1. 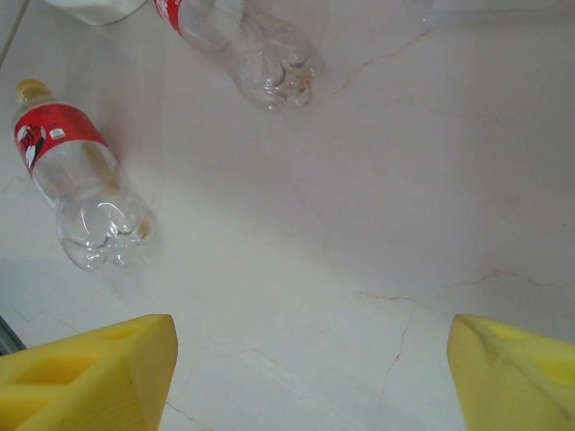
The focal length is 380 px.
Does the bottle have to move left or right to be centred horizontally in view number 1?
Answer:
right
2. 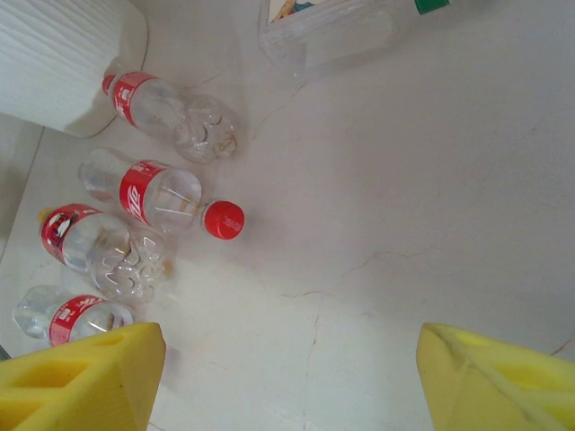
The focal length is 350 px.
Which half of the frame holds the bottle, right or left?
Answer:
left
